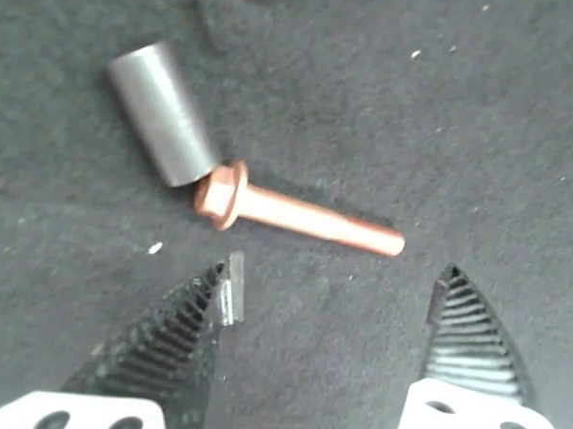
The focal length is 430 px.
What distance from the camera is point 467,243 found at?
15.7 centimetres

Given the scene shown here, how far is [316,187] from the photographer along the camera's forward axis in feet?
0.464

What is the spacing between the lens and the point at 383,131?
0.138 meters

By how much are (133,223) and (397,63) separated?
0.096 m

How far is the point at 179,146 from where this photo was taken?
0.126 m

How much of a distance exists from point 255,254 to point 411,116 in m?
0.068

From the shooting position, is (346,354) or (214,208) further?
(346,354)

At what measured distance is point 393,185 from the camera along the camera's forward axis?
0.476 feet

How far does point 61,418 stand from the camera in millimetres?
72

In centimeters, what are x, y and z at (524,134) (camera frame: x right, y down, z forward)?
(8.0, -2.7, 14.5)

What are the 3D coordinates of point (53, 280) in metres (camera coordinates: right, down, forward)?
(-0.075, 0.021, 0.139)

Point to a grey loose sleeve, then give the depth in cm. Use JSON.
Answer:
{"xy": [162, 114], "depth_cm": 12.3}

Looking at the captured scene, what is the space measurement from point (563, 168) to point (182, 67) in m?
0.133

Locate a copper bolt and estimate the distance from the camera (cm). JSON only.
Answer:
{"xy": [303, 217], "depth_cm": 13.8}

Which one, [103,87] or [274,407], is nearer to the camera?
[103,87]

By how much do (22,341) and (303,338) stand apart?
0.317 ft

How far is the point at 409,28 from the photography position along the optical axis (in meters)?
0.128

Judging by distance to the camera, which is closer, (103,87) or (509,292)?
(103,87)

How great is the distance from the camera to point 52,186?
5.09 inches
